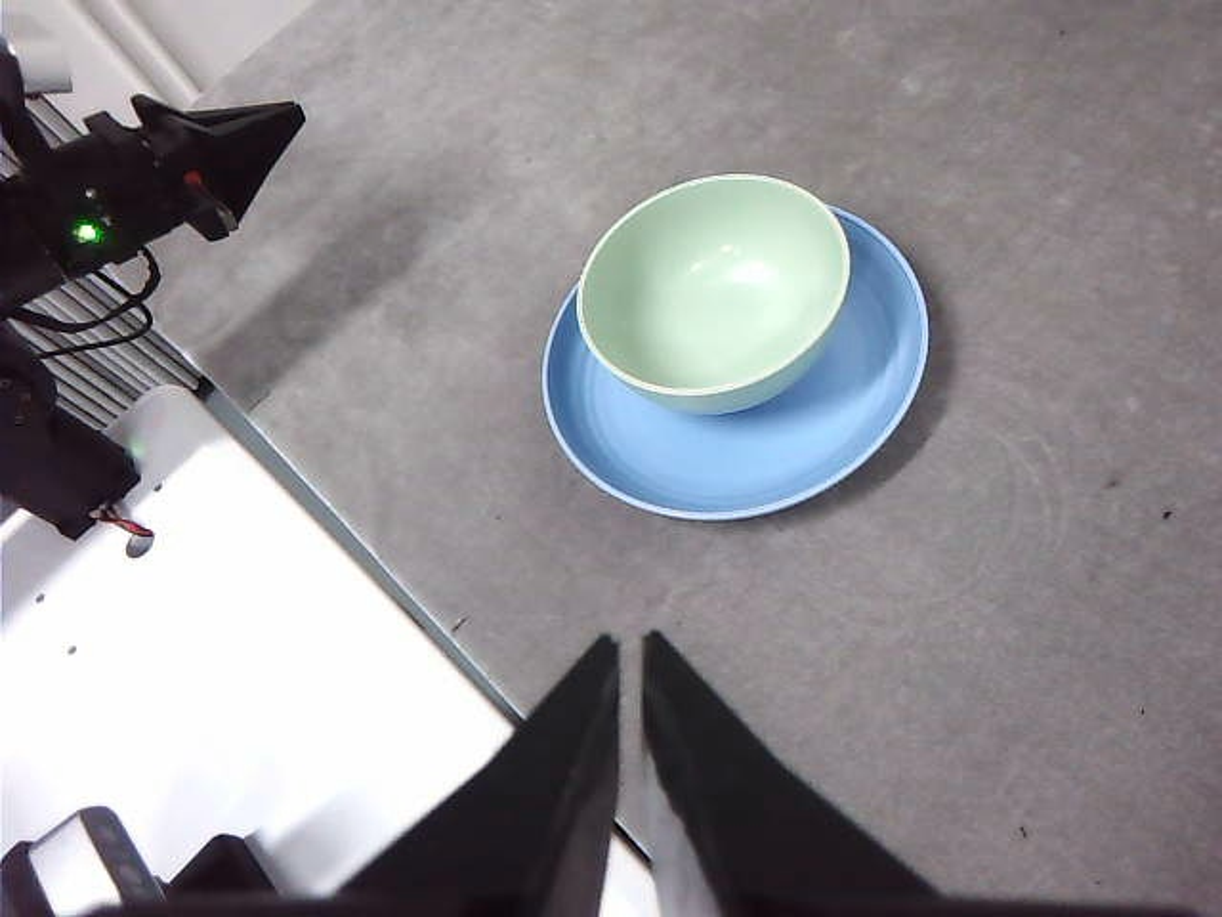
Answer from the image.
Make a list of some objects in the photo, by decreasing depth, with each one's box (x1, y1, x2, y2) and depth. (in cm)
light green bowl: [577, 174, 850, 415]; 47.3 cm
blue plate: [542, 208, 928, 520]; 42.2 cm

